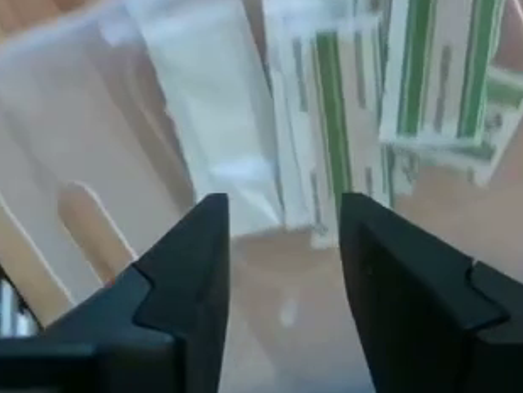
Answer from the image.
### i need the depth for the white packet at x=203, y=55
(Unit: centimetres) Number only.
20.2

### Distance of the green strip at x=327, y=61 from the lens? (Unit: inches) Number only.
7.3

